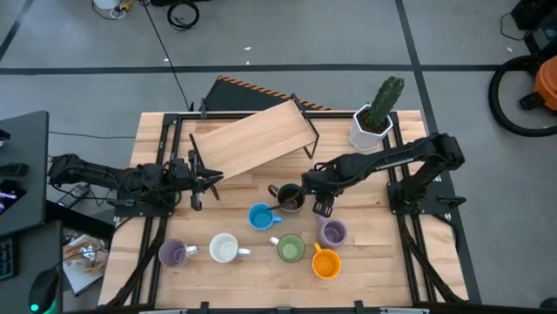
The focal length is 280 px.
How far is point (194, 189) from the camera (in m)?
0.80
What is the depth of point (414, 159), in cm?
65.9
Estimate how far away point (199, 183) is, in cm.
79.9
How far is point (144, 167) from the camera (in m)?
0.75
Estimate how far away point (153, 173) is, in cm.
73.6
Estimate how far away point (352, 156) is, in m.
0.71
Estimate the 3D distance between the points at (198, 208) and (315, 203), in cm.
34.4
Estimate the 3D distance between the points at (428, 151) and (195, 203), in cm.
61.1
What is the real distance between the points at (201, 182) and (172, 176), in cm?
8.7
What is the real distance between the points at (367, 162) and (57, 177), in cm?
86.7
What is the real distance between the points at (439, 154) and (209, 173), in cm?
63.0
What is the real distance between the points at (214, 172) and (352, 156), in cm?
40.4
